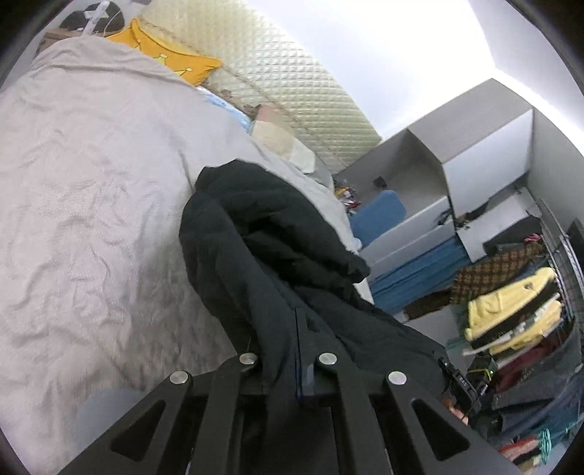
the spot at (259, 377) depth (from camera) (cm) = 7.8
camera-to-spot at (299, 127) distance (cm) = 122.7
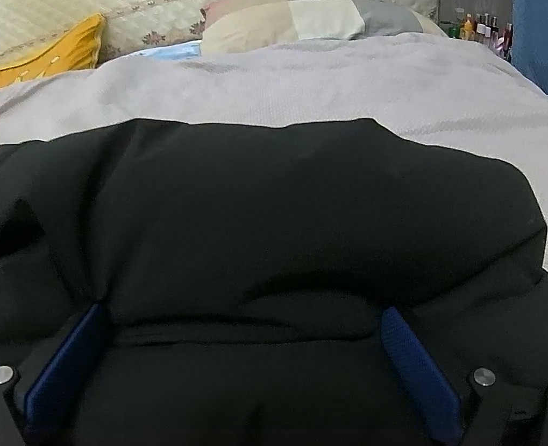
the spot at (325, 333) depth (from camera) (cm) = 10.7
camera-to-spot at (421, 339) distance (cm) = 8.8
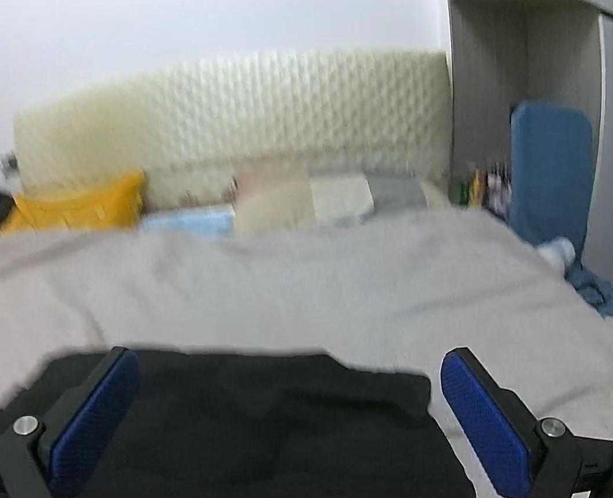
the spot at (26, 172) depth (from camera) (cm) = 113.8
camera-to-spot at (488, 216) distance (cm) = 92.8
